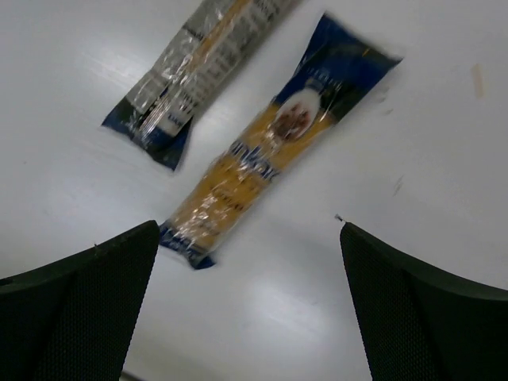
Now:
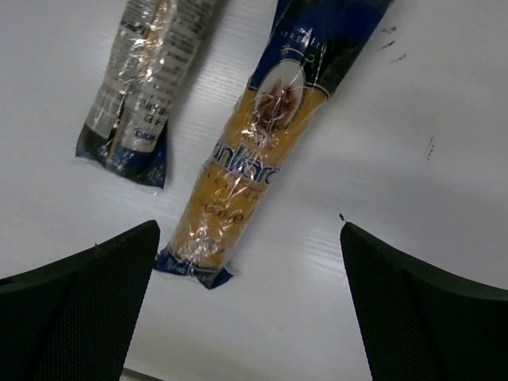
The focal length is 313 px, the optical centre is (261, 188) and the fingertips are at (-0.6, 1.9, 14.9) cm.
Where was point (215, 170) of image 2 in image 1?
[229, 162]
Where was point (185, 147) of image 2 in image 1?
[202, 141]
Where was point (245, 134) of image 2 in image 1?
[262, 138]
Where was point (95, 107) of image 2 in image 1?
[139, 86]
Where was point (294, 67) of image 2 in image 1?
[313, 95]
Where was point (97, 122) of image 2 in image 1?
[137, 99]
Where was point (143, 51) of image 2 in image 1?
[196, 53]
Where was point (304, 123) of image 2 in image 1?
[311, 140]
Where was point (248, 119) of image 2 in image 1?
[267, 126]
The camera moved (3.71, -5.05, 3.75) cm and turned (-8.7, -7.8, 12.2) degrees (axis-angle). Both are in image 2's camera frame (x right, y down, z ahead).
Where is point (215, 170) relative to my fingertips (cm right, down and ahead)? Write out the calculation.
In image 1: (229, 162)
Lens distortion: small
Without the rotation = (229, 162) rotated by (8.7, 7.8, -12.2) degrees = (261, 117)
Disparity in y = 117 - 170 = -53 px
Pixels from centre = 117 - 188 = -71 px
Depth = (focal length · move down - pixels from centre · move ahead) / disparity = (313 · (-5.05) - (-71) · 3.75) / (-53) = (-1580.65 - (-266.25)) / (-53) = -1314.4 / (-53) = 24.8 cm
Right of the camera = (x - centre x) · depth / focal length = (215 - 261) · 24.8 / 313 = -3.6 cm
Down from the camera = (y - centre y) · depth / focal length = (170 - 188) · 24.8 / 313 = -1.4 cm
From the fingertips = (right, down, depth) - fingertips = (-3.6, -1.4, 24.8) - (-0.6, 1.9, 14.9) = (-3.0, -3.3, 9.9) cm
If I closed now, would that point be between the fingertips? no
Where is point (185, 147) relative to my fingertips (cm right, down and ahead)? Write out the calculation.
In image 1: (202, 141)
Lens distortion: small
Without the rotation = (202, 141) rotated by (8.7, 7.8, -12.2) degrees = (230, 102)
Disparity in x = 230 - 185 = 45 px
Pixels from centre = 230 - 261 = -31 px
Depth = (focal length · move right - pixels from centre · move ahead) / disparity = (313 · 3.71 - (-31) · 3.75) / 45 = (1161.23 - (-116.25)) / 45 = 1277.48 / 45 = 28.4 cm
Right of the camera = (x - centre x) · depth / focal length = (185 - 261) · 28.4 / 313 = -6.9 cm
Down from the camera = (y - centre y) · depth / focal length = (147 - 188) · 28.4 / 313 = -3.7 cm
From the fingertips = (right, down, depth) - fingertips = (-6.9, -3.7, 28.4) - (-0.6, 1.9, 14.9) = (-6.3, -5.6, 13.5) cm
If I closed now, would that point be between the fingertips? no
